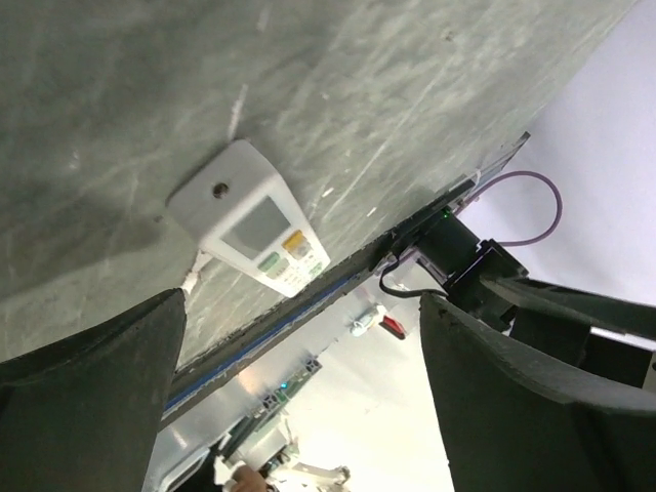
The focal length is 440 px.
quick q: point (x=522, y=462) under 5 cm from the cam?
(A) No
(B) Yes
A
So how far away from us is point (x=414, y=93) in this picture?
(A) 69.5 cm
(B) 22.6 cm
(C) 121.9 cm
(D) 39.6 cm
B
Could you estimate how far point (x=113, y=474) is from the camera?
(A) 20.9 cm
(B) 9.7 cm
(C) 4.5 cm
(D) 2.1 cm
B
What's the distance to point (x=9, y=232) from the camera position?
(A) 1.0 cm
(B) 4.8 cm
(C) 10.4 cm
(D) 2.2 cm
C
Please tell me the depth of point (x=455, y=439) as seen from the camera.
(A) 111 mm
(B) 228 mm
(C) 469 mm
A
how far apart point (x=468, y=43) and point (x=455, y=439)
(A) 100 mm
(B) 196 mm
B
